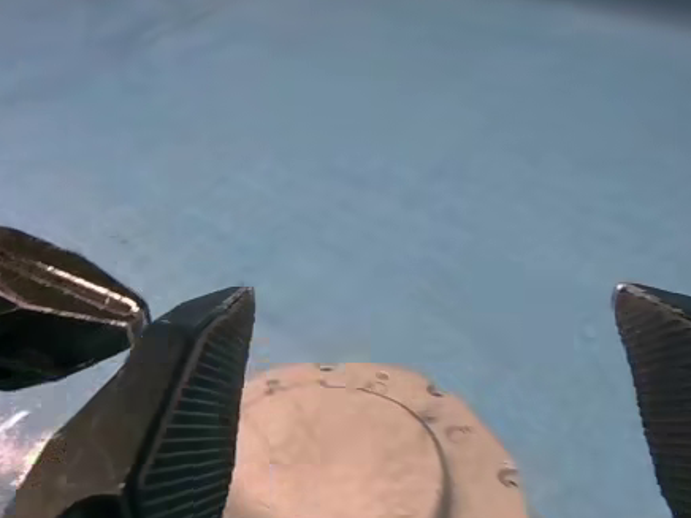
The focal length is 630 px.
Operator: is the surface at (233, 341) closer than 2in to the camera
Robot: No
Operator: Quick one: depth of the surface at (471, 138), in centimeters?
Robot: 36.5cm
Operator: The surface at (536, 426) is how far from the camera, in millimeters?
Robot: 219mm
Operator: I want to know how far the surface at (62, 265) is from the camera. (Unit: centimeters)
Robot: 12.7cm
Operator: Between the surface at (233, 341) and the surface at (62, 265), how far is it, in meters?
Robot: 0.055m
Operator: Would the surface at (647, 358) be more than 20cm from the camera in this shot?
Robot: No
